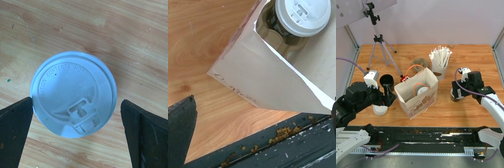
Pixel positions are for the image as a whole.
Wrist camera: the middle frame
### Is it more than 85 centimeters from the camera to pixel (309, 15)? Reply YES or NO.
NO.

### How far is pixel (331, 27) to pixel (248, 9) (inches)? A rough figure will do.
Close to 7 inches.

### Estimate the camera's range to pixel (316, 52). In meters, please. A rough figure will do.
Around 0.35 meters.

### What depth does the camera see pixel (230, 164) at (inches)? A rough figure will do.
17 inches, roughly.

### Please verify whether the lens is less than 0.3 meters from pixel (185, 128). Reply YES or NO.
YES.

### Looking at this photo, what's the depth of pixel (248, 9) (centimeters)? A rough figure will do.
I'd estimate 45 centimeters.

